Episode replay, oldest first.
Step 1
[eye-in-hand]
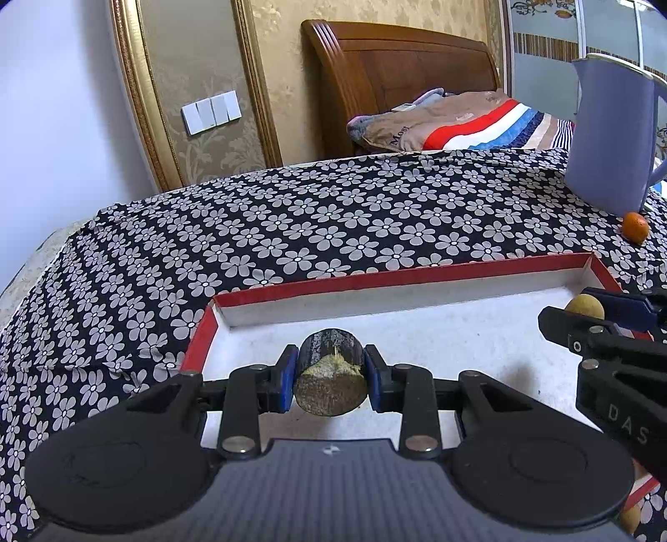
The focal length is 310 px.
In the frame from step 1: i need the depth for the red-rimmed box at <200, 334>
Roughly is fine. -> 197 millimeters
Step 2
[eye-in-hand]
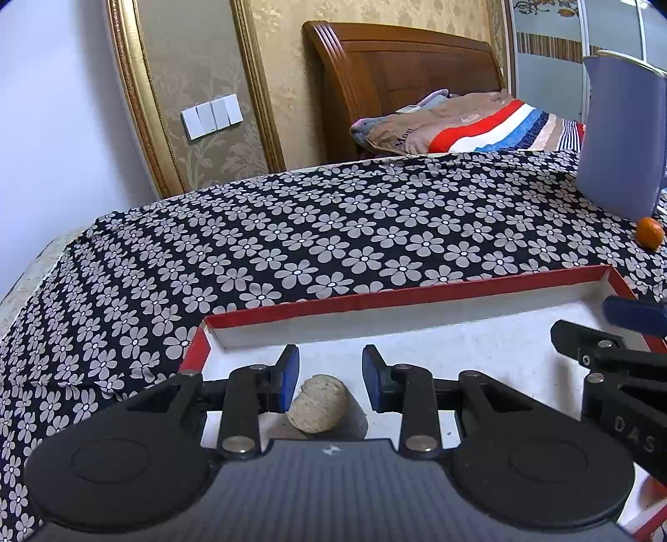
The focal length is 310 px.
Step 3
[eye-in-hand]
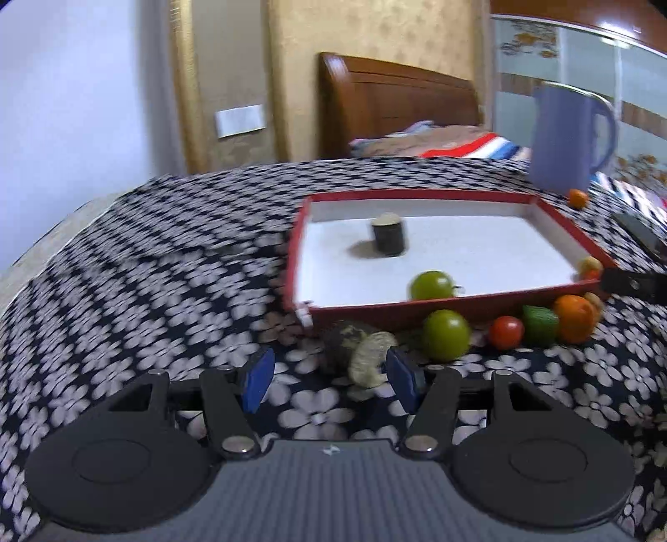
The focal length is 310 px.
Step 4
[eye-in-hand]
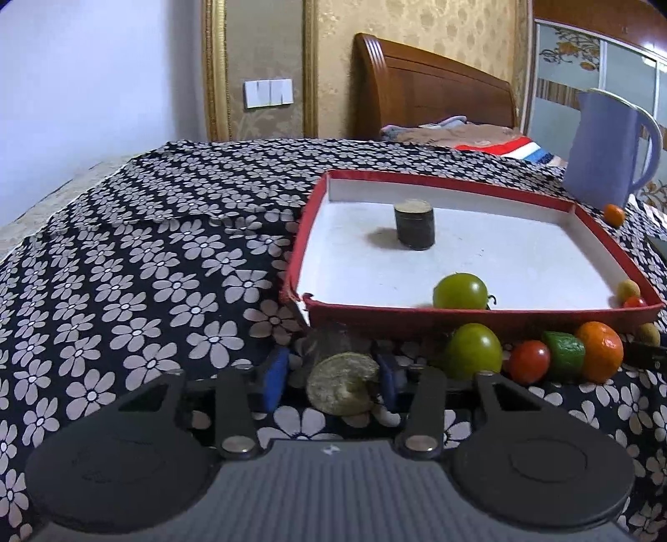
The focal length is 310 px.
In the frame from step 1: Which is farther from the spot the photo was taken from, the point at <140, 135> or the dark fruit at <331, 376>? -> the point at <140, 135>
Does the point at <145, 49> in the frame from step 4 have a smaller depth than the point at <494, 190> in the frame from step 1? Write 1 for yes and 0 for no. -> 0
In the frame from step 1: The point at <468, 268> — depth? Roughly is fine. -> 211 millimeters
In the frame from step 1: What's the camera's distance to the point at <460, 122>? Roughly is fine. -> 988 millimeters
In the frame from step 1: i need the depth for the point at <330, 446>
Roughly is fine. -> 61 millimeters
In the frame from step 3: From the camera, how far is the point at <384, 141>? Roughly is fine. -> 1196 millimeters
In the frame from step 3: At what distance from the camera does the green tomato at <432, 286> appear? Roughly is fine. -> 220 millimeters
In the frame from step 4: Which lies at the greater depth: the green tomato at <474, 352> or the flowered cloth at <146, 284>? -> the flowered cloth
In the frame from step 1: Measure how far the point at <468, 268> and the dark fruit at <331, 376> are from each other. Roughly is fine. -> 141 millimeters
